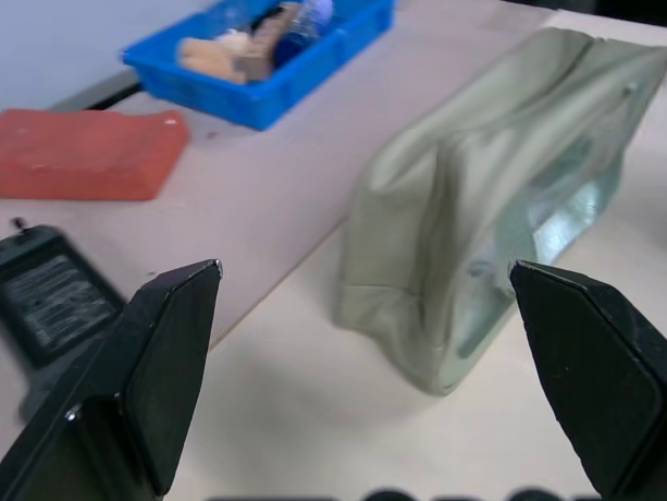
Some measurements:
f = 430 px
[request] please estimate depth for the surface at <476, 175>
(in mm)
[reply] 189mm
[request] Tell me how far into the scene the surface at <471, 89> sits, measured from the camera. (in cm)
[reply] 25cm
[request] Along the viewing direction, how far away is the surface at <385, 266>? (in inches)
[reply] 10in
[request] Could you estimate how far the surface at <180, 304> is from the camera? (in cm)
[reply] 8cm
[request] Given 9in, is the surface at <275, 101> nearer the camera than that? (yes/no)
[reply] no
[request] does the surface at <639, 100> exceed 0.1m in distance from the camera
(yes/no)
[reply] yes
